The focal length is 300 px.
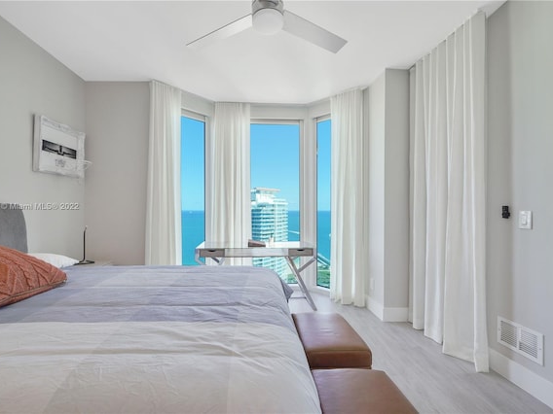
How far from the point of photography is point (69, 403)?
0.61 m

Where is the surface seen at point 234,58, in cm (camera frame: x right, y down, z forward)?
(-39, -137, 276)

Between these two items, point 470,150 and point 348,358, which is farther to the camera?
point 470,150

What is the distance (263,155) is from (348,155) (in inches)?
47.6

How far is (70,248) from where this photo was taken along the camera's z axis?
2978mm

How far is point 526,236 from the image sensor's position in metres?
1.93

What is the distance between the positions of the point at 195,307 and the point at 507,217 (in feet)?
6.78

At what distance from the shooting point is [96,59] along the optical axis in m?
2.78

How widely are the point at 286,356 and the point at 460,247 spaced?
2056 mm

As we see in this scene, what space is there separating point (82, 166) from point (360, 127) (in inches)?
123

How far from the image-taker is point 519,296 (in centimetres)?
198

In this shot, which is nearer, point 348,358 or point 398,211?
point 348,358

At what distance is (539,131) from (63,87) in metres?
3.85

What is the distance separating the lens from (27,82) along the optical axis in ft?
7.78

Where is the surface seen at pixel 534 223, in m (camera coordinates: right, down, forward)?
(1.56, 0.10, 1.88)

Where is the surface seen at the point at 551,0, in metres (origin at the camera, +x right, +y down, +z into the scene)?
(1.57, -1.18, 1.77)

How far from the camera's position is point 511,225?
2040mm

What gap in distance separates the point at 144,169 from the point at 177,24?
1.63m

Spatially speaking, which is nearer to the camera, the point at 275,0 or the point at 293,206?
the point at 275,0

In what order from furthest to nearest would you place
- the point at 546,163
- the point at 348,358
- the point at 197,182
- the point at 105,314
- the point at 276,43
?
the point at 197,182 > the point at 276,43 > the point at 546,163 > the point at 348,358 > the point at 105,314

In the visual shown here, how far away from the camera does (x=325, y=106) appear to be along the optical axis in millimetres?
4030

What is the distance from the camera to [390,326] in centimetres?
300

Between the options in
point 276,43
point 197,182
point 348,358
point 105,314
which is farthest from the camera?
point 197,182
